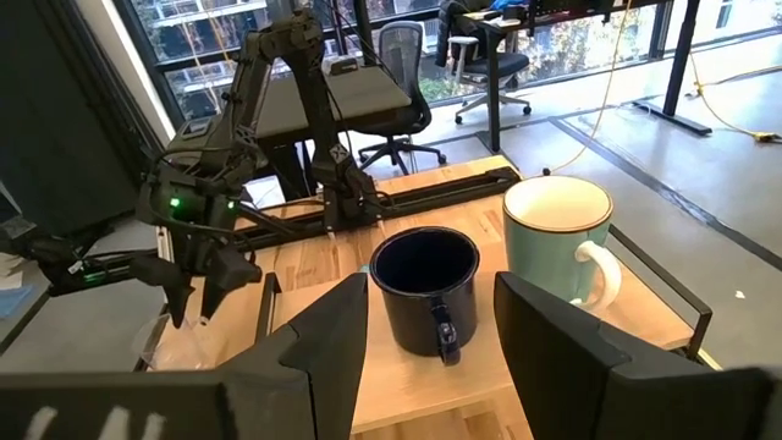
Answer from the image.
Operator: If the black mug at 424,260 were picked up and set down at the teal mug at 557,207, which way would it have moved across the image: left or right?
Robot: right
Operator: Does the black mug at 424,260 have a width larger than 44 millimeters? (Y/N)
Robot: Y
